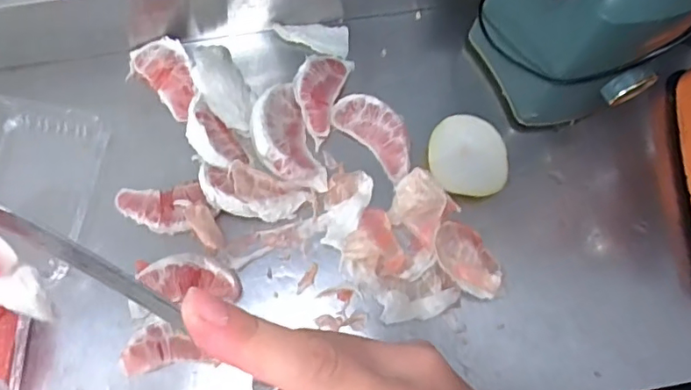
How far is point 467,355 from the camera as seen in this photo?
51.9 cm

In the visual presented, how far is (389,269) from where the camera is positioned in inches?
20.72

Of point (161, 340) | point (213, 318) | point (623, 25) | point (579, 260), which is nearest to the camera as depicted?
point (213, 318)

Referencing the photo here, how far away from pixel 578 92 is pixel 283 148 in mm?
275

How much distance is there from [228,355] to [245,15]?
19.52 inches

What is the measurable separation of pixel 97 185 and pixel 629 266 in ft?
1.718

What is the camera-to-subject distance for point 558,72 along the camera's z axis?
486 mm

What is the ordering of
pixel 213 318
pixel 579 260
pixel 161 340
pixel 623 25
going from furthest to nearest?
pixel 579 260, pixel 161 340, pixel 623 25, pixel 213 318

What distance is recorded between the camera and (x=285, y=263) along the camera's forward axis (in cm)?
53.5

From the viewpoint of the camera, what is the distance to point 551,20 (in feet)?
1.533

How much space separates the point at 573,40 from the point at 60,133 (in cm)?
48.7

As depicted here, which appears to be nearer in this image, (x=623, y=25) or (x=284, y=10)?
(x=623, y=25)

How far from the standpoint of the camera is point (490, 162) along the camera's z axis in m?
0.548

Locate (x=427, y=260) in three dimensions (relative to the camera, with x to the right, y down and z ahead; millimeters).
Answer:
(77, 61, 530)

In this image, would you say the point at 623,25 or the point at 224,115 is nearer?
the point at 623,25

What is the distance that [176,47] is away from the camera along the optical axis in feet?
1.871

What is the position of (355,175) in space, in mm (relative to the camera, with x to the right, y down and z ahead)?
(10, -19, 550)

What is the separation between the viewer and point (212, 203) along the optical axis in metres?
0.527

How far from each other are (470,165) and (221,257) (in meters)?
0.255

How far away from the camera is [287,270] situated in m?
0.532

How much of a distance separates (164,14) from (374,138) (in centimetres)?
25.1

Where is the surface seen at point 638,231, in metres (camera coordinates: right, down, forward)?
(0.293, 0.036, 0.564)

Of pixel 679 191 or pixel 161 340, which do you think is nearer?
pixel 161 340
